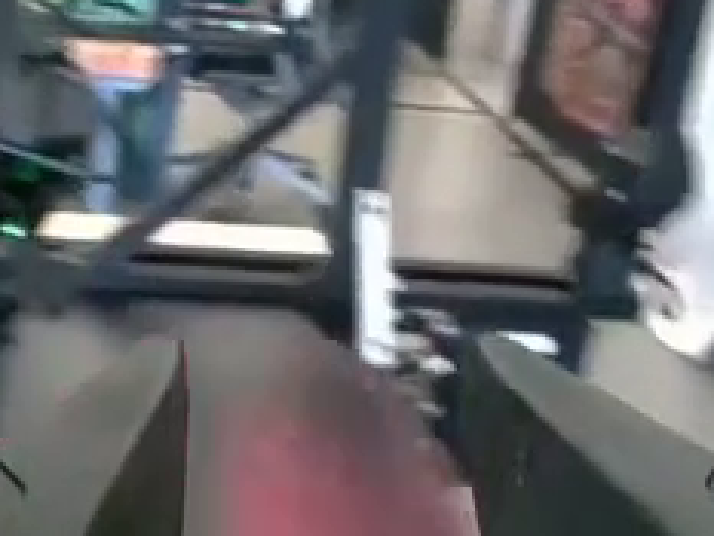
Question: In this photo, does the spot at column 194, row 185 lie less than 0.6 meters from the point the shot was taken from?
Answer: No

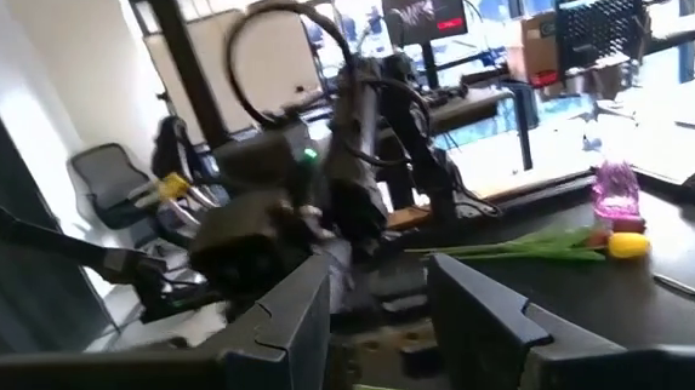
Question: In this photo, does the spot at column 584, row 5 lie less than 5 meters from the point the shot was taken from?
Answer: Yes

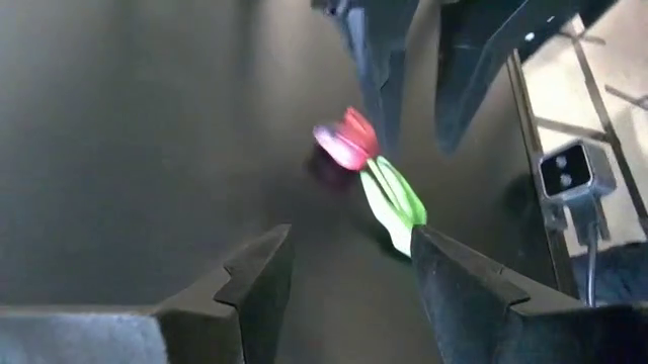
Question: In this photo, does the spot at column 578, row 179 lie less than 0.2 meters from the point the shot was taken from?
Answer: No

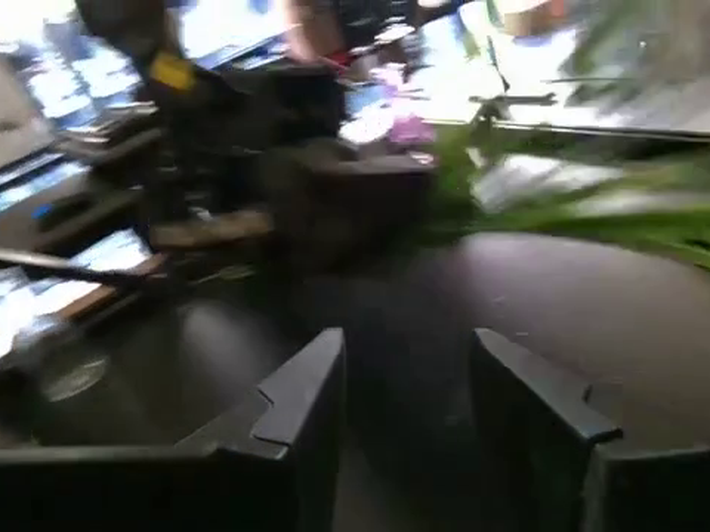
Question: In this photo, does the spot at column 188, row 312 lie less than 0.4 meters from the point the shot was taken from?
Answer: No

